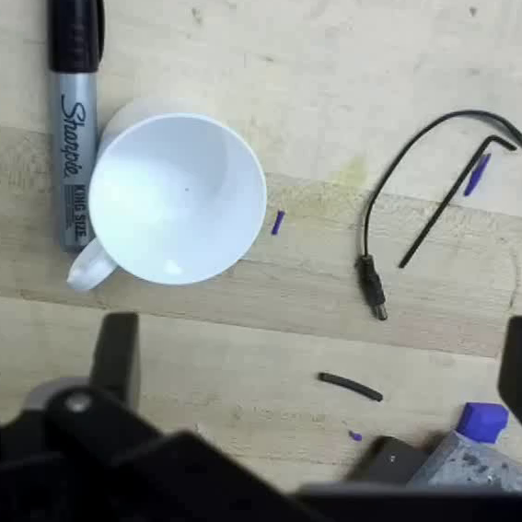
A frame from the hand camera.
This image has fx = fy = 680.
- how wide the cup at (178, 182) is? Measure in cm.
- Approx. 7.2 centimeters
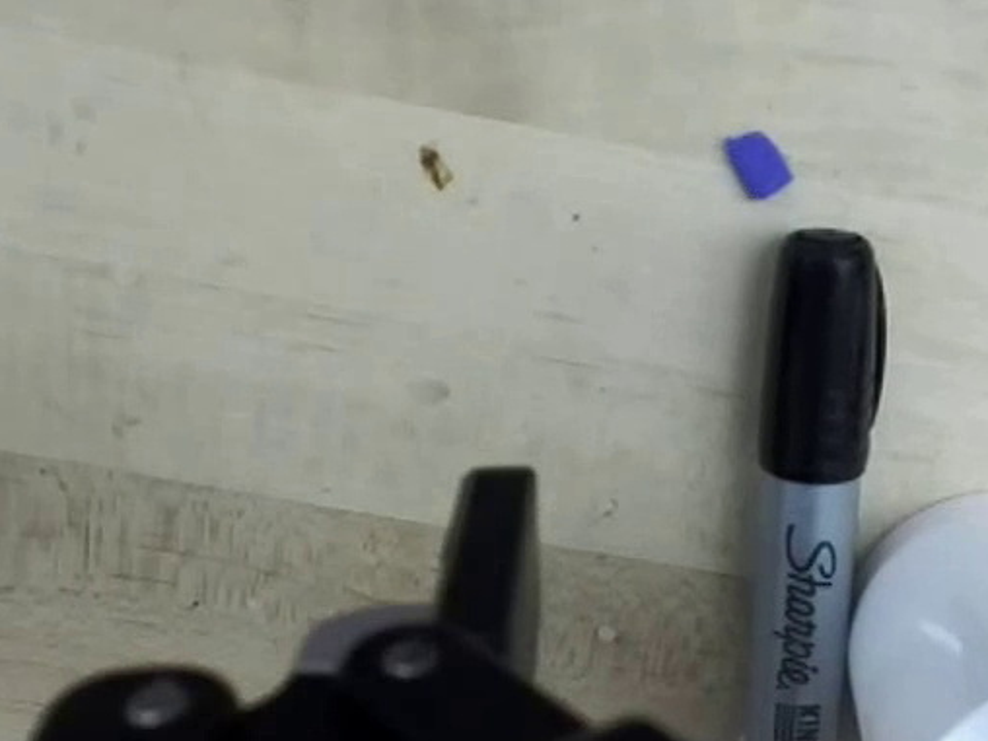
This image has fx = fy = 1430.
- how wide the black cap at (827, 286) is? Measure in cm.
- Approx. 2.3 centimeters
